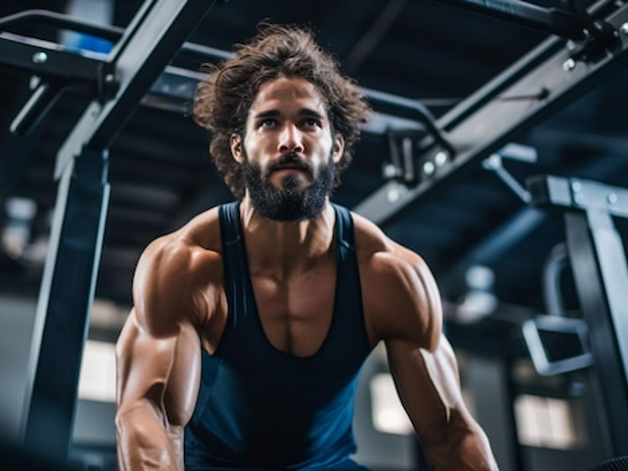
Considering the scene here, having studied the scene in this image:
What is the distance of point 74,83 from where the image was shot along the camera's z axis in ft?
7.51

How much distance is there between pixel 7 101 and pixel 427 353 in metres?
4.22

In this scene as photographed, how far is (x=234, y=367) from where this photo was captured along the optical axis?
69.3 inches

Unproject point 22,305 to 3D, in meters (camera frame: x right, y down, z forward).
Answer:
(-2.80, 0.67, 7.55)

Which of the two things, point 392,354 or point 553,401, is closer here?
point 392,354

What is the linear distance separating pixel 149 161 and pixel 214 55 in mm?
3578

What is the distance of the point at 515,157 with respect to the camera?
119 inches

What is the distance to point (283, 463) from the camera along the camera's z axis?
1.82 meters

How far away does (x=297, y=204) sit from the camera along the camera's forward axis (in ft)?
5.73

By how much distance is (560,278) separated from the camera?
7.34 metres

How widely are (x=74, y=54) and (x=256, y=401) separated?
3.87 feet

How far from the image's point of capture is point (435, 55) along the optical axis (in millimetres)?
4765

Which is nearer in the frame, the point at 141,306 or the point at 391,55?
the point at 141,306

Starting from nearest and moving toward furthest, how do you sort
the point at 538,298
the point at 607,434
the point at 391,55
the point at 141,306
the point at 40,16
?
the point at 141,306 < the point at 40,16 < the point at 607,434 < the point at 391,55 < the point at 538,298

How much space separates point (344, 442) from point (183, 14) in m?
1.13

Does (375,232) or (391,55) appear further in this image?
(391,55)

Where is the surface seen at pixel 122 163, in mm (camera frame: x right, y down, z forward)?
(-1431, -542, 5905)

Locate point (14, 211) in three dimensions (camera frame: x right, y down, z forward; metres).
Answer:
(-2.19, -0.18, 5.75)

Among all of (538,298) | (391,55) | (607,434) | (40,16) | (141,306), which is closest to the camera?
(141,306)

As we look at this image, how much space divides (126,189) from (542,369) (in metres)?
3.92

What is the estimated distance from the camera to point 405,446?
27.7 ft

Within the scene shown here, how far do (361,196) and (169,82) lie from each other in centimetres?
383

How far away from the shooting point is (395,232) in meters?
4.56
